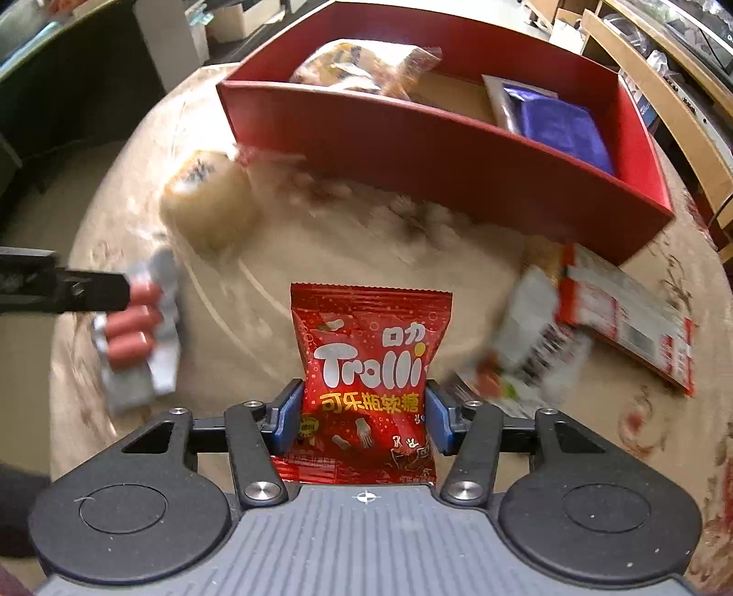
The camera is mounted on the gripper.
Prompt: Is the distance from the camera to the spot at (188, 286) smaller than the distance from the camera to the spot at (578, 388)?
Response: Nope.

Prompt: Is the distance from the camera to the spot at (617, 528) smaller than the distance from the camera to the spot at (604, 260)?
Response: Yep.

Prompt: Is the distance from the camera to the spot at (178, 571) smaller than the distance from the camera to the spot at (310, 123)?
Response: Yep.

Prompt: What distance is the spot at (321, 145) from the camera at?
Response: 18.8 centimetres.

